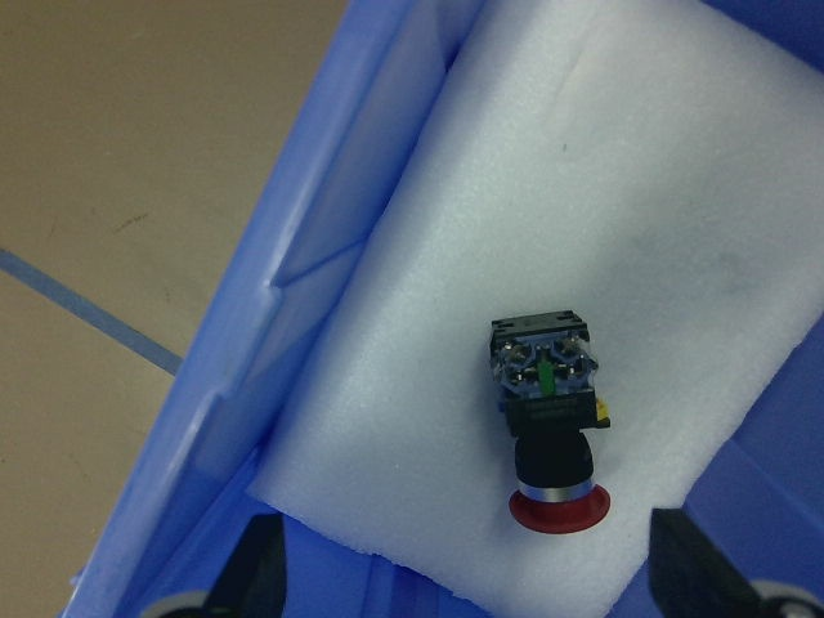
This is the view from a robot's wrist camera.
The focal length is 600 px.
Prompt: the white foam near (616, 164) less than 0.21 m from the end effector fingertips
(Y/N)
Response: Y

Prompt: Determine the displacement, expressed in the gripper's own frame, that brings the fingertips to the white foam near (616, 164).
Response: right: 0.063 m, up: 0.105 m and forward: 0.078 m

